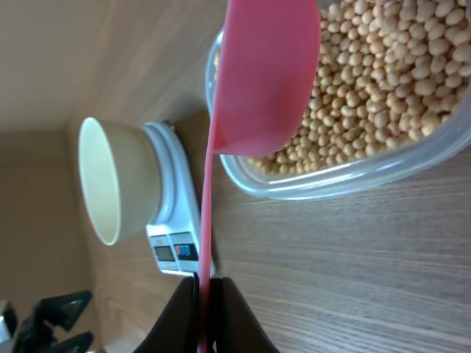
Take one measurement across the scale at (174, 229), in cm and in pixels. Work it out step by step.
True size ~ 21.0 cm
Edge pixels: (169, 128), (175, 274)
Apparent size = sqrt((175 - 169)**2 + (274 - 128)**2) = 146 px
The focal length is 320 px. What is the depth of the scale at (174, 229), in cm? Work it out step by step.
Depth = focal length * true size / apparent size = 320 * 21.0 / 146 = 46.0 cm
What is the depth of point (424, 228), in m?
0.189
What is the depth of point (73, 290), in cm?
107.1
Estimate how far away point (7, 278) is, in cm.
99.6
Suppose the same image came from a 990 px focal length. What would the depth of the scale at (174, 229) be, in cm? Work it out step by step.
Depth = focal length * true size / apparent size = 990 * 21.0 / 146 = 142.4 cm
